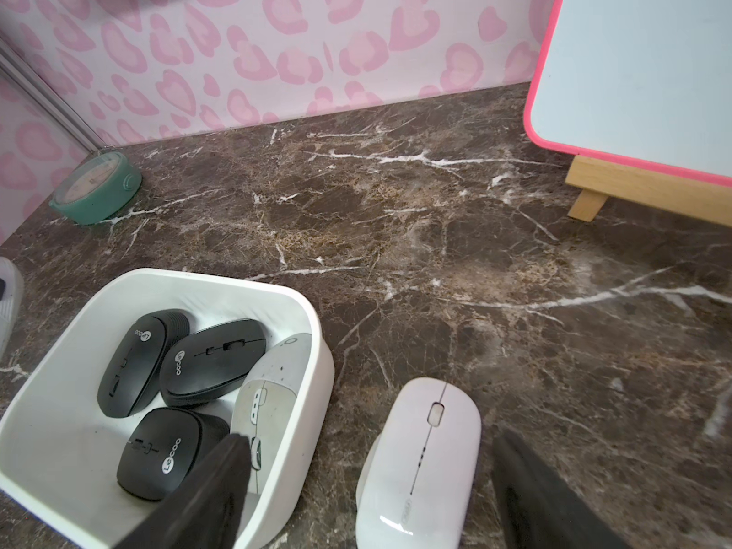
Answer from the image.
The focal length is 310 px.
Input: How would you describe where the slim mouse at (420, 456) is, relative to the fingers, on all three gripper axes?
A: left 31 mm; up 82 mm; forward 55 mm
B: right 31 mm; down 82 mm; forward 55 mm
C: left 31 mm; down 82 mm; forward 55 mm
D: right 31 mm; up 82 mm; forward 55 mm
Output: B
